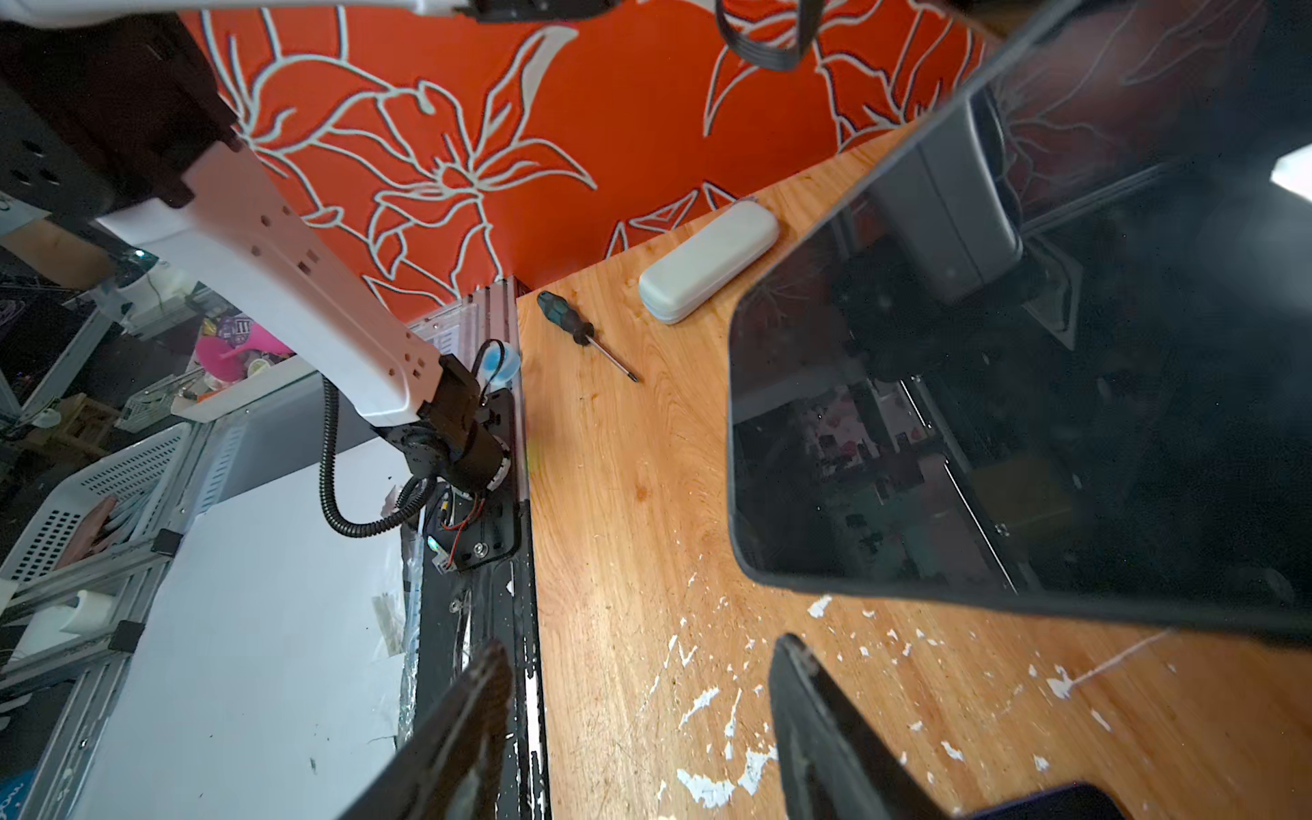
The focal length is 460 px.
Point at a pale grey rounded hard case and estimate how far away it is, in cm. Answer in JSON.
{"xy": [709, 270], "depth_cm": 52.4}
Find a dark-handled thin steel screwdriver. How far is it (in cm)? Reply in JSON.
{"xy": [586, 334], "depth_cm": 56.7}
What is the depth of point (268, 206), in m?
0.259
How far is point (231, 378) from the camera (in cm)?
73.5
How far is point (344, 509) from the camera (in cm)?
55.3
